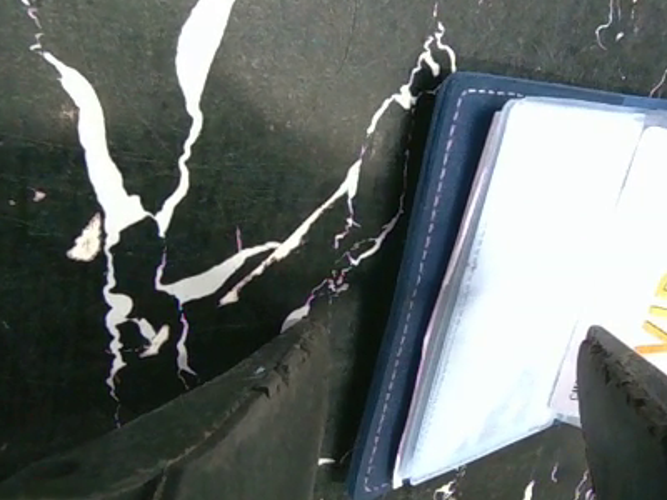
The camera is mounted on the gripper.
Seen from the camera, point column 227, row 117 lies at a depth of 123 millimeters.
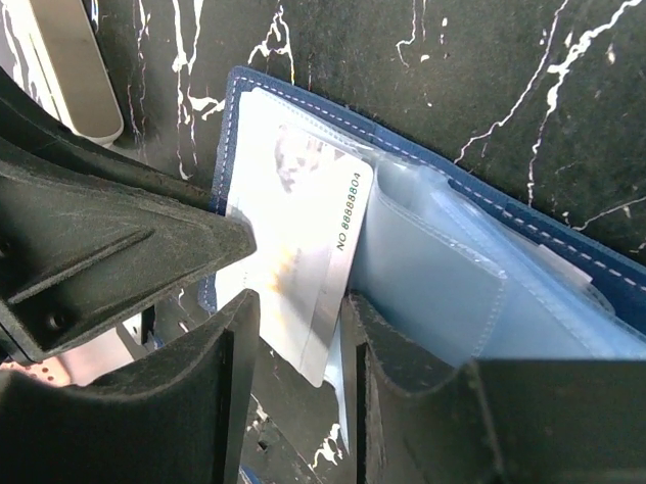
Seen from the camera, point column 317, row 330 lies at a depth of 164 millimeters.
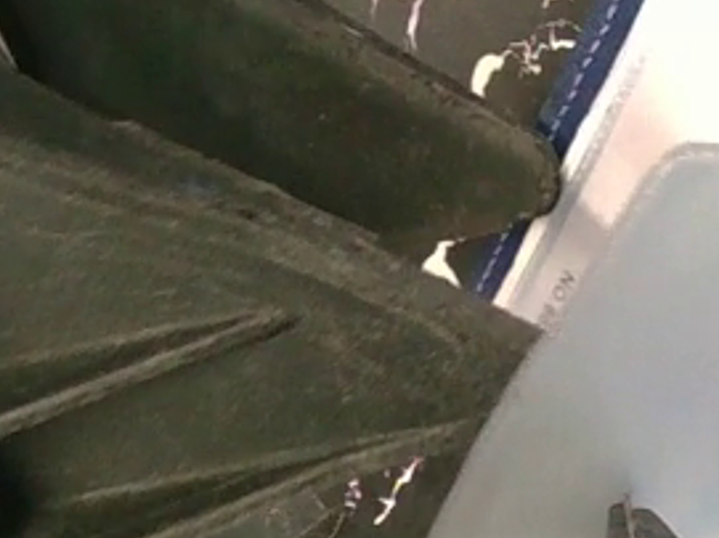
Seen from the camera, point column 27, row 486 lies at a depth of 148 millimeters.
